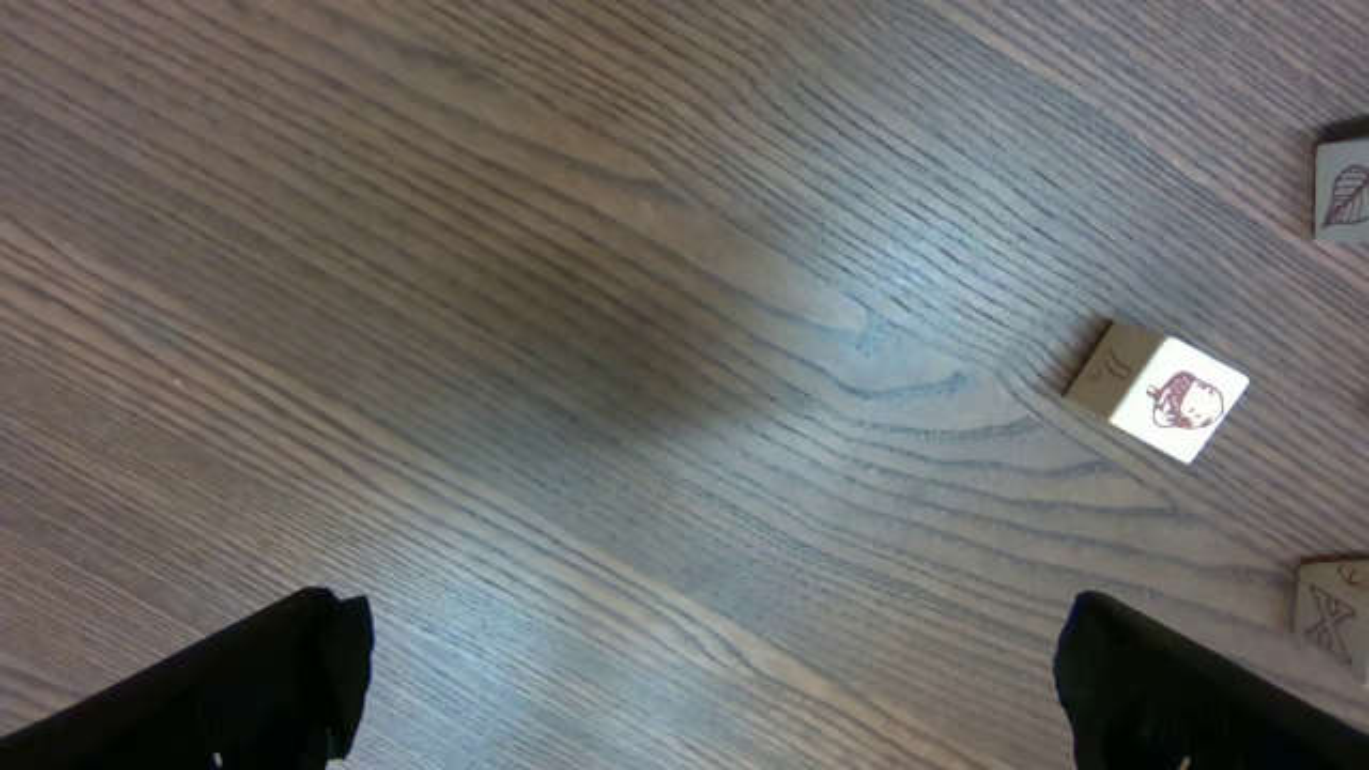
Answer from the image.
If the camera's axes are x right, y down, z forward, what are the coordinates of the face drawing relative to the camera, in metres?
(0.151, 0.006, 0.206)
